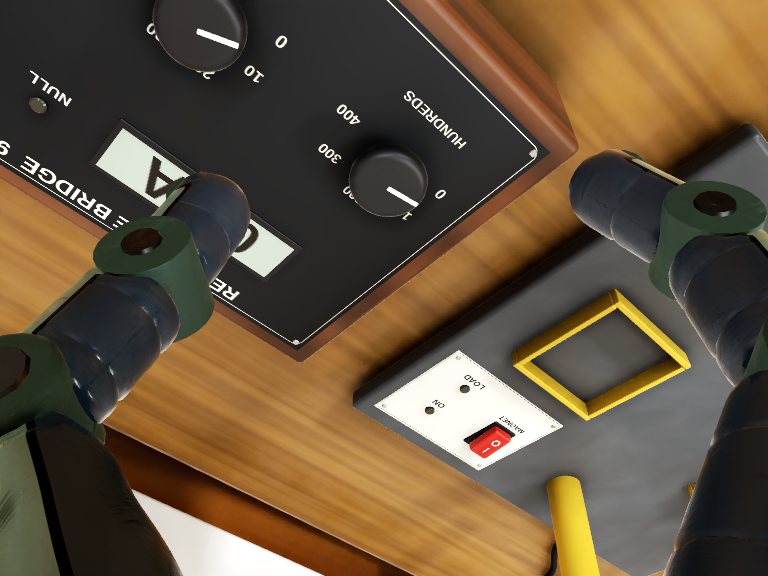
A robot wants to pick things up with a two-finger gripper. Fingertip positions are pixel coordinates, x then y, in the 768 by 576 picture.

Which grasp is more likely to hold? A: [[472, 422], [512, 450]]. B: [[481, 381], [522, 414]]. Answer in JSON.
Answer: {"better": "A", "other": "misses"}

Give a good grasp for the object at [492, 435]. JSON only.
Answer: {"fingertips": [[472, 426], [506, 449]]}

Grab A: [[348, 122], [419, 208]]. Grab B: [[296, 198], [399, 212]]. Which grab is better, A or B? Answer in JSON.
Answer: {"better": "A", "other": "slips"}

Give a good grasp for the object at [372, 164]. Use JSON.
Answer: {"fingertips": [[323, 161], [454, 168]]}

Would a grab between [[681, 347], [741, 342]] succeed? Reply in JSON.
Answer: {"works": false, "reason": "finger_hits_object"}

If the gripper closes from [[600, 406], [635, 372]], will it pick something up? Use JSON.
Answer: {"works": false, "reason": "too_narrow"}

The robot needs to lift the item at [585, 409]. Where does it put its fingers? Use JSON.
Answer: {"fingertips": [[548, 314], [584, 330]]}

